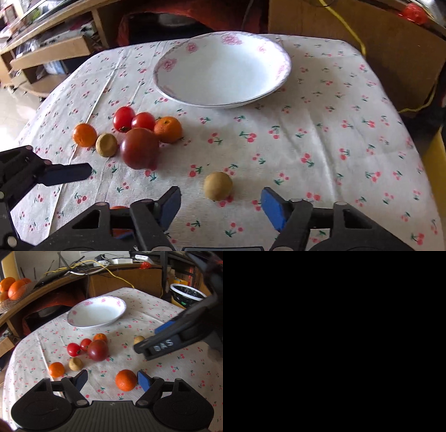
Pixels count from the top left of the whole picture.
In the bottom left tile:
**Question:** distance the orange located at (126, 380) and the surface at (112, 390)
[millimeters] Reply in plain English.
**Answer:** From the orange located at (126, 380) to the surface at (112, 390) it is 42 millimeters.

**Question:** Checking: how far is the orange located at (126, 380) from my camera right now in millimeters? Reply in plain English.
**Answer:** Relative to the camera, the orange located at (126, 380) sits at a depth of 138 millimeters.

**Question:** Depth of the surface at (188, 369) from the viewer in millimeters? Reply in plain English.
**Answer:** The camera is separated from the surface at (188, 369) by 160 millimeters.

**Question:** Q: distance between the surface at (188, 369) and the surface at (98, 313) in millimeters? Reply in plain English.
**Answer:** The surface at (188, 369) and the surface at (98, 313) are 295 millimeters apart.

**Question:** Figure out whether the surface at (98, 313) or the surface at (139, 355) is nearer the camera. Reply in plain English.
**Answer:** In the comparison between the surface at (139, 355) and the surface at (98, 313), the closer to the camera is the surface at (139, 355).

